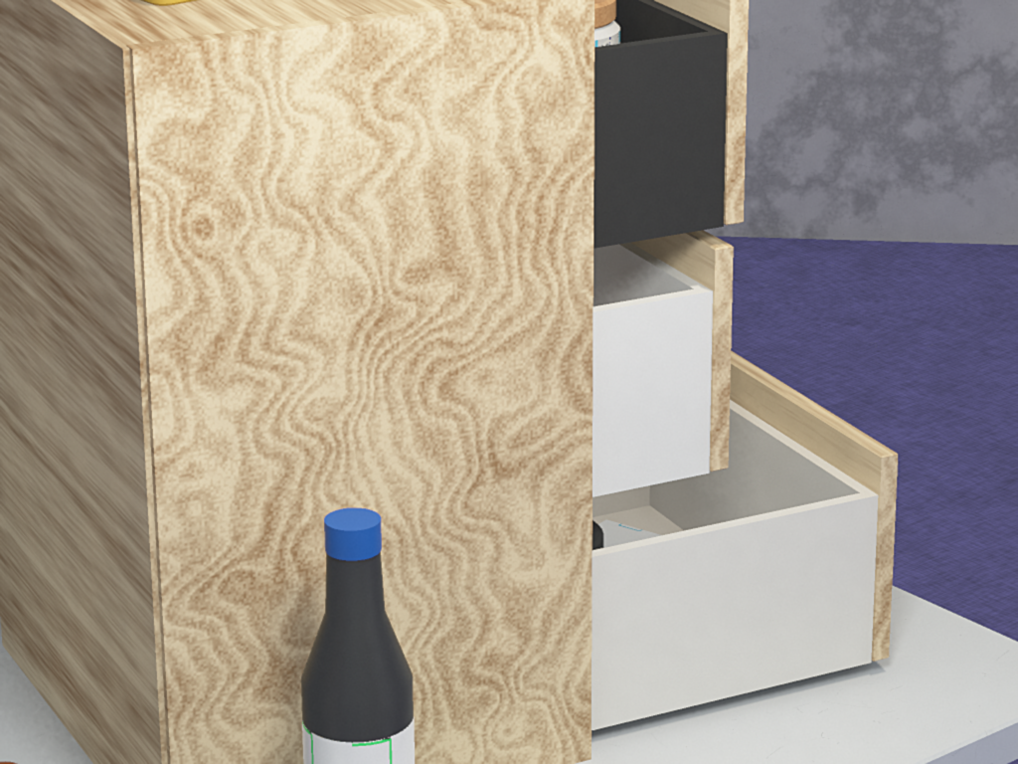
(1) What depth does the camera see the point at <535, 198> at, in feet? Digits only.
Solution: 5.4
(2) How far is the point at <3, 58> to the bottle seen at <356, 657>, in feet? Digits only.
Solution: 1.4
(3) Which one is closer to the lens, the bottle seen at <356, 657> or the point at <985, 221>, in this image?
Solution: bottle seen at <356, 657>
(4) How much distance separates the camera from the point at <3, 58>, in feet? Digits only.
Solution: 5.7
(5) If I drew a straight line from the point at <685, 533> to the point at <766, 548>, how long would it be, in feet? Digits only.
Solution: 0.2
(6) Give an estimate of the distance between the point at <985, 221> and the point at <153, 672>. I need it in feet. Digits only.
Solution: 10.3
(7) Now determine: the point at <670, 519> or the point at <153, 672>, which is farther from the camera?
Solution: point at <670, 519>
